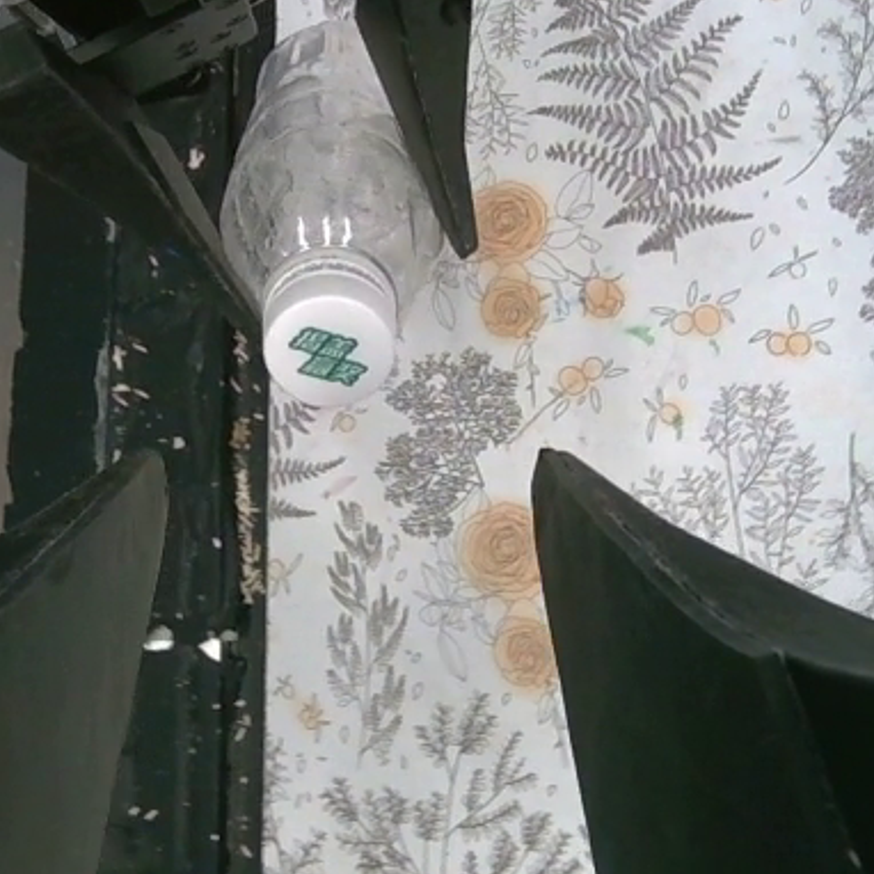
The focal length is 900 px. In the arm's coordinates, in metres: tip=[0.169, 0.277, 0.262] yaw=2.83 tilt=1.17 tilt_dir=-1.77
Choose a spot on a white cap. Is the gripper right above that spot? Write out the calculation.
White cap: pixel (328, 305)
Where the gripper would land: (511, 557)
Offset right in the picture ≈ -0.013 m
Offset up in the picture ≈ 0.040 m
Picture right, in the arm's axes = (cos(yaw), sin(yaw)) = (cos(2.83), sin(2.83)) = (-0.952, 0.307)
Picture up, in the arm's axes = (-sin(yaw), cos(yaw)) = (-0.307, -0.952)
Move = offset right * picture right + offset up * picture up = -0.013 * (-0.952, 0.307) + 0.040 * (-0.307, -0.952) = (0.000, -0.042) m
New position = tip + move = (0.169, 0.277) + (0.000, -0.042) = (0.169, 0.235) m
Length of the move = sqrt(0.000^2 + (-0.042)^2) = 0.042 m
Lined up (within 0.02 m)? 0.042 >= 0.02, so no
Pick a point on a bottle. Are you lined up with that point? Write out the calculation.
Bottle: pixel (328, 225)
Where the gripper would land: (511, 557)
Offset right in the picture ≈ -0.020 m
Offset up in the picture ≈ 0.068 m
Picture right, in the arm's axes = (cos(yaw), sin(yaw)) = (cos(2.83), sin(2.83)) = (-0.952, 0.307)
Picture up, in the arm's axes = (-sin(yaw), cos(yaw)) = (-0.307, -0.952)
Move = offset right * picture right + offset up * picture up = -0.020 * (-0.952, 0.307) + 0.068 * (-0.307, -0.952) = (-0.002, -0.071) m
New position = tip + move = (0.169, 0.277) + (-0.002, -0.071) = (0.167, 0.206) m
Length of the move = sqrt((-0.002)^2 + (-0.071)^2) = 0.071 m
Lined up (within 0.02 m)? 0.071 >= 0.02, so no
